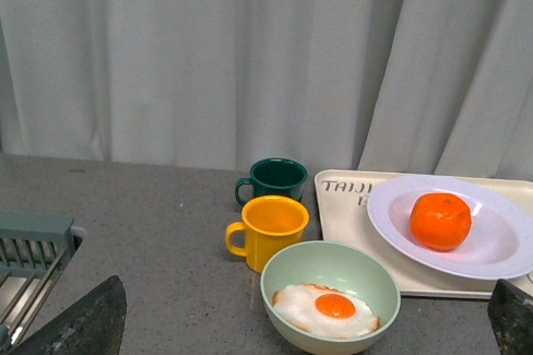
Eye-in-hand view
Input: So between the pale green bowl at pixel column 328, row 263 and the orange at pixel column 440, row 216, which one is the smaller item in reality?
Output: The orange
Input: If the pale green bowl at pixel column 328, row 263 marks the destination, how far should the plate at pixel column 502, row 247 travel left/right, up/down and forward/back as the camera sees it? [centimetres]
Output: 25.1 centimetres left, 1.0 centimetres down, 9.8 centimetres back
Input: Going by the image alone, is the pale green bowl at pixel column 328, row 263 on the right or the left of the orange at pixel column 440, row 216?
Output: Left
